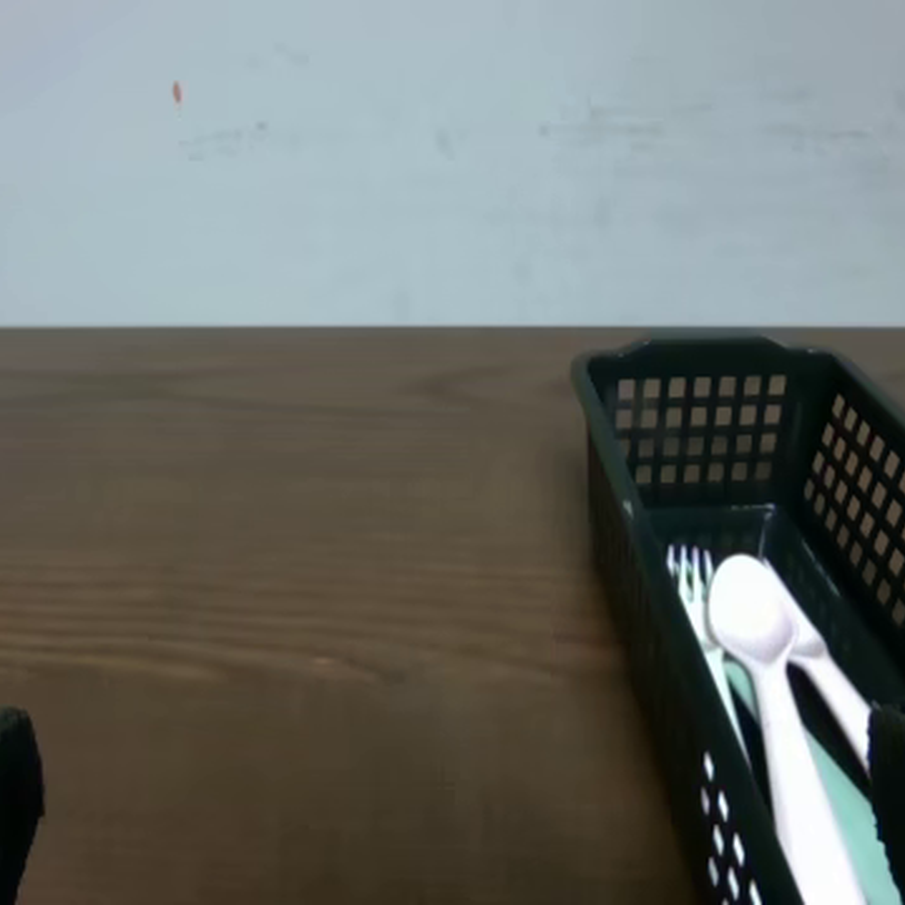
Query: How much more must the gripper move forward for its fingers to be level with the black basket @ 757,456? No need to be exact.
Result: ~29 cm.
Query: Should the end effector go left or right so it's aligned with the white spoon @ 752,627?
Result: Right.
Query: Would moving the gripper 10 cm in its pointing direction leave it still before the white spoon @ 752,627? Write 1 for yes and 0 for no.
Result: 1
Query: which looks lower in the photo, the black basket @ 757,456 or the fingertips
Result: The fingertips.
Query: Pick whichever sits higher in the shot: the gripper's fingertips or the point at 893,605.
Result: The point at 893,605.
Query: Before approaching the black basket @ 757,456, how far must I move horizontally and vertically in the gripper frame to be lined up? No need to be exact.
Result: Right: 14 cm, down: 10 cm.
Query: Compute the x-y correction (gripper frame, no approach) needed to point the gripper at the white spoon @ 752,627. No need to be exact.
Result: Right: 11 cm, down: 13 cm.
